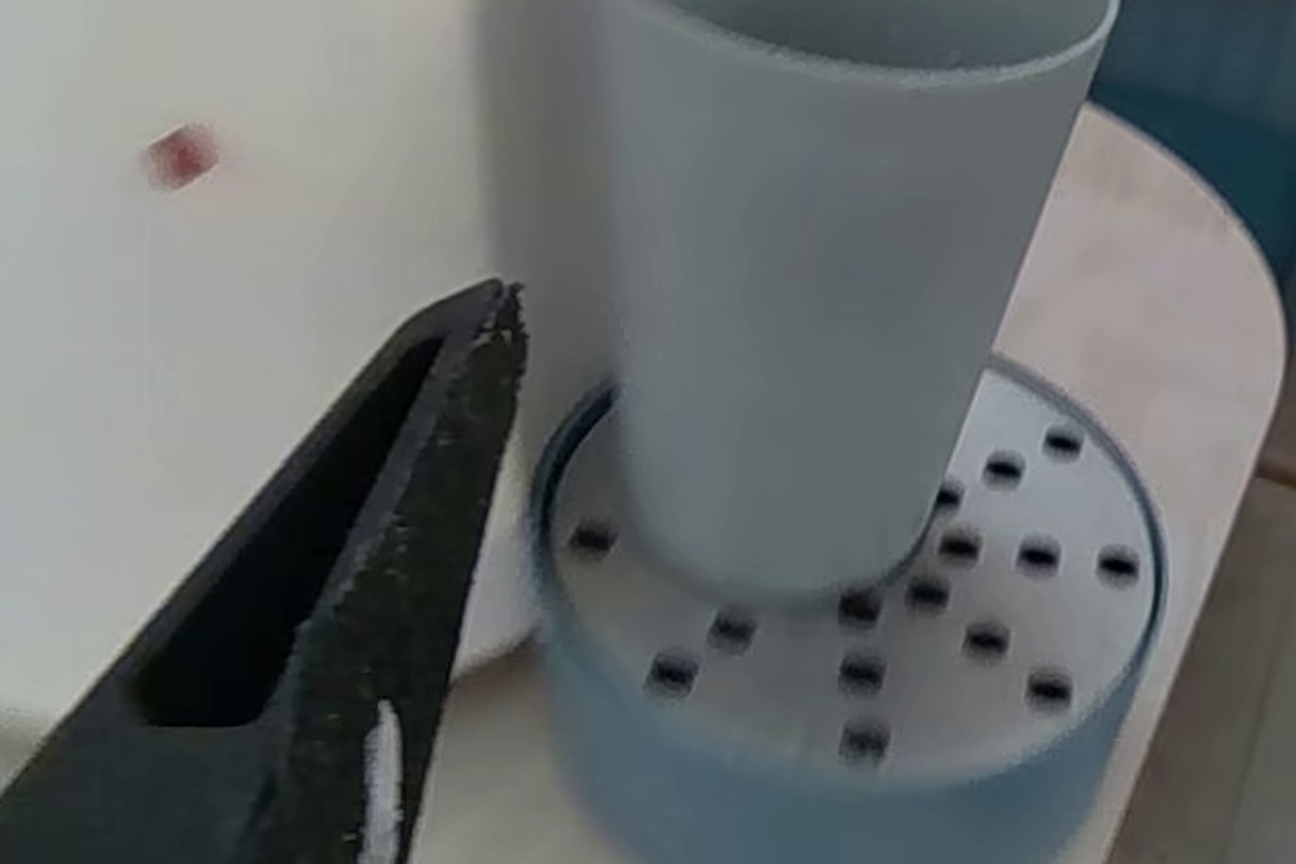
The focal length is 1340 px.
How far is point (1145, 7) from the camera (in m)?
1.193
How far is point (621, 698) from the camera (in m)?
0.237
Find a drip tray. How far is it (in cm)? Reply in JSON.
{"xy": [843, 750], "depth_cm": 22.4}
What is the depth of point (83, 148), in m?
0.187
